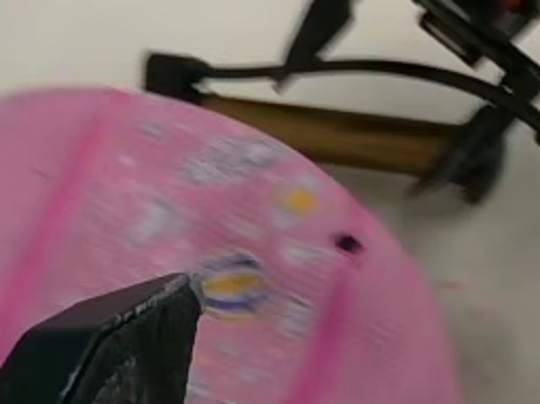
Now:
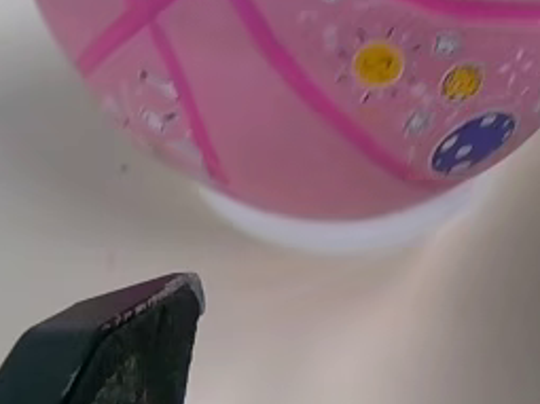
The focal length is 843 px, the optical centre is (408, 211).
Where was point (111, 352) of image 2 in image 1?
on the gripper
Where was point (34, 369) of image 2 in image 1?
on the gripper
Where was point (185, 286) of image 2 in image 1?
on the gripper
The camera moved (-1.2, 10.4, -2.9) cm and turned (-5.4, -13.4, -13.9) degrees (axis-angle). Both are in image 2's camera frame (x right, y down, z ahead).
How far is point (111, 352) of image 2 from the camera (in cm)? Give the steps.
Same point in image 1: it moves with the camera, so can't triangulate
Estimated depth ≈ 7.3 cm
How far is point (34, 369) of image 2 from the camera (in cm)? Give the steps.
Same point in image 1: it moves with the camera, so can't triangulate
Estimated depth ≈ 6.9 cm
